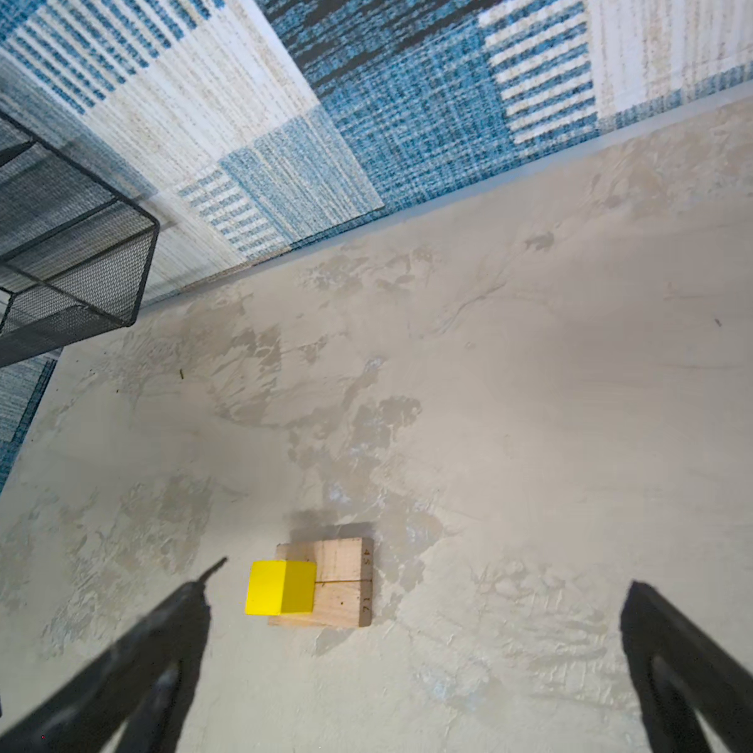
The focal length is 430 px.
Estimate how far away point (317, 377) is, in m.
0.382
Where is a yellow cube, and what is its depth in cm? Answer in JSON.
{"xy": [278, 592], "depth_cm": 26.2}
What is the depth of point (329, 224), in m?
0.477
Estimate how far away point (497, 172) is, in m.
0.409
